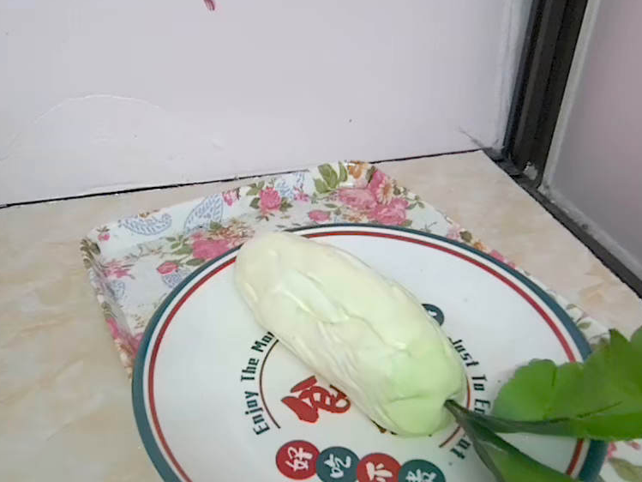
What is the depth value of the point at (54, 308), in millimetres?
331
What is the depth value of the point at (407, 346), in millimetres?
236
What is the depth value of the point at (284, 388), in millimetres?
268
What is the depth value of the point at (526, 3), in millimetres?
522
